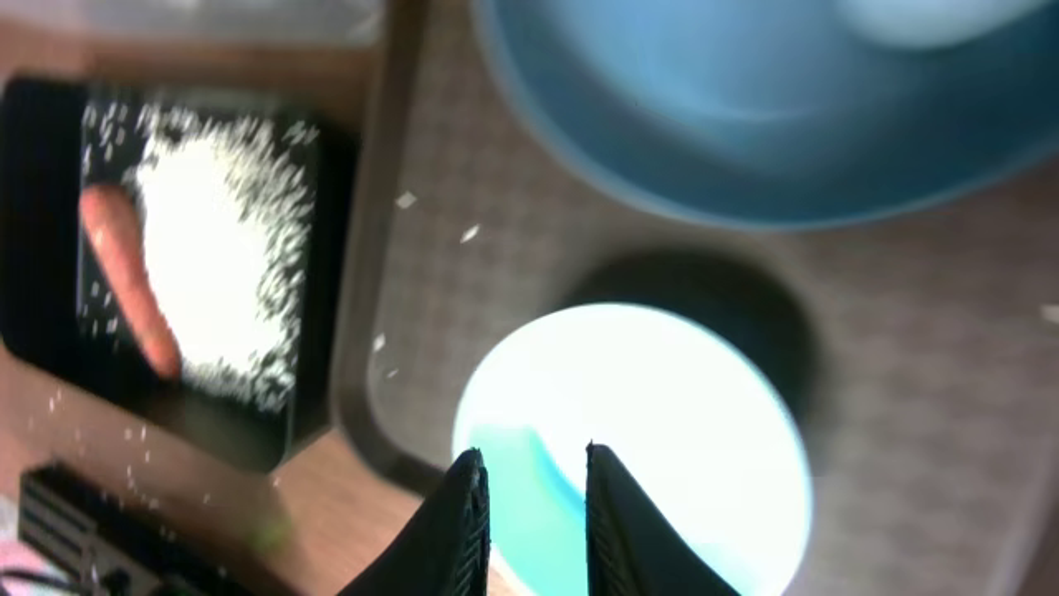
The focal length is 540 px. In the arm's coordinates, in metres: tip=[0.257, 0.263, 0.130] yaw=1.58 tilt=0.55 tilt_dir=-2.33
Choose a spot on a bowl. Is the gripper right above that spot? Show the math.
Bowl: pixel (616, 374)
Spot straight below the gripper: (660, 366)
Gap right in the image ≈ -0.018 m
Gap up in the image ≈ -0.006 m
Image right, in the arm's axes = (cos(yaw), sin(yaw)) = (cos(1.58), sin(1.58)) = (-0.009, 1.000)
Image up, in the arm's axes = (-sin(yaw), cos(yaw)) = (-1.000, -0.009)
Move = gap right × image right + gap up × image up = -0.018 × (-0.009, 1.000) + (-0.006) × (-1.000, -0.009) = (0.006, -0.018) m
Target = tip + move = (0.257, 0.263) + (0.006, -0.018) = (0.263, 0.245) m
Distance to move = √(0.006² + (-0.018)²) = 0.019 m
Lined up (within 0.02 m)? 0.019 < 0.02, so yes
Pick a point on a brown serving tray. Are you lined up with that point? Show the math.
Brown serving tray: pixel (884, 317)
Spot straight below the gripper: (660, 366)
Gap right in the image ≈ 0.076 m
Gap up in the image ≈ 0.022 m
Image right, in the arm's axes = (cos(yaw), sin(yaw)) = (cos(1.58), sin(1.58)) = (-0.009, 1.000)
Image up, in the arm's axes = (-sin(yaw), cos(yaw)) = (-1.000, -0.009)
Move = gap right × image right + gap up × image up = 0.076 × (-0.009, 1.000) + 0.022 × (-1.000, -0.009) = (-0.023, 0.076) m
Target = tip + move = (0.257, 0.263) + (-0.023, 0.076) = (0.234, 0.339) m
Distance to move = √((-0.023)² + 0.076²) = 0.079 m
Lined up (within 0.02 m)? 0.079 ≥ 0.02, so no
